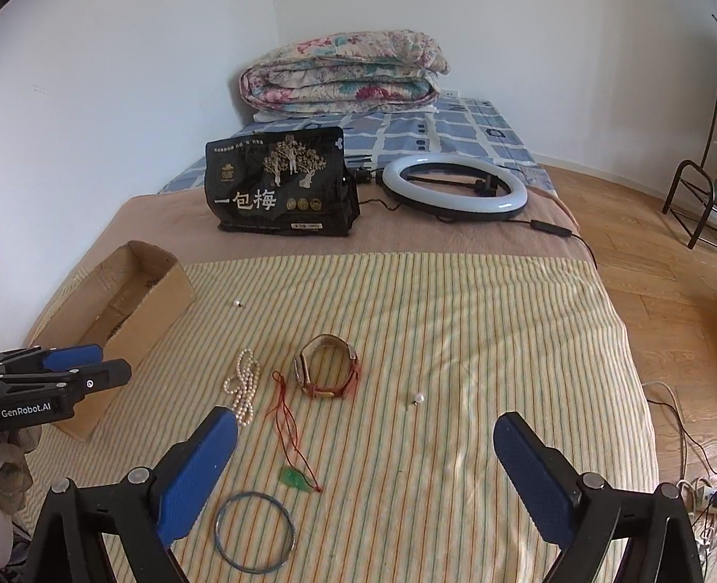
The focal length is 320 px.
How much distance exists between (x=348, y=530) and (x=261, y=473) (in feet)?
0.283

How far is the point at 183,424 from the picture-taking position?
25.8cm

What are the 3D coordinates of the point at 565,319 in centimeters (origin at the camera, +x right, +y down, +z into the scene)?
(22.9, 2.6, 30.1)

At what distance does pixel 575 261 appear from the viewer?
1.199 feet

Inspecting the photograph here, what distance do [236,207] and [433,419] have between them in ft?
1.341

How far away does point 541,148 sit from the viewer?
1.376 m

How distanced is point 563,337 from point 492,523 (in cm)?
20.4

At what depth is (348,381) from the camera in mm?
265

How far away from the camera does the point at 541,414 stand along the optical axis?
0.779 ft

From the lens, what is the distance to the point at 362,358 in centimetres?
29.8

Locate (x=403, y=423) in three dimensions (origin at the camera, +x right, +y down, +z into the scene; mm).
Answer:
(38, 109, 249)

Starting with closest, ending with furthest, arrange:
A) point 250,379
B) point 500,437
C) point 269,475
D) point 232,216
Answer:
point 500,437 → point 269,475 → point 250,379 → point 232,216

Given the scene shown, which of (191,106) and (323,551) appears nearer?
(323,551)

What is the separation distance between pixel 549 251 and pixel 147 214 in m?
0.793

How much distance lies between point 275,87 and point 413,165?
2.617 feet

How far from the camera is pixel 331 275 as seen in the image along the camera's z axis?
0.386 metres

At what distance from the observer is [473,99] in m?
1.258

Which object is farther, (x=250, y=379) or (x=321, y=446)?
(x=250, y=379)

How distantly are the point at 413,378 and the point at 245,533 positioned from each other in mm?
201

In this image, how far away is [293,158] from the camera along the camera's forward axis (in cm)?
40.5

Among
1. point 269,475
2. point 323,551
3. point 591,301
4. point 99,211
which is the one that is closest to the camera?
point 323,551

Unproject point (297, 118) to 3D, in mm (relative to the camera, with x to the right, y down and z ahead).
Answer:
(-232, -659, 1071)

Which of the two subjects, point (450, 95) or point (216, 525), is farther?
point (450, 95)
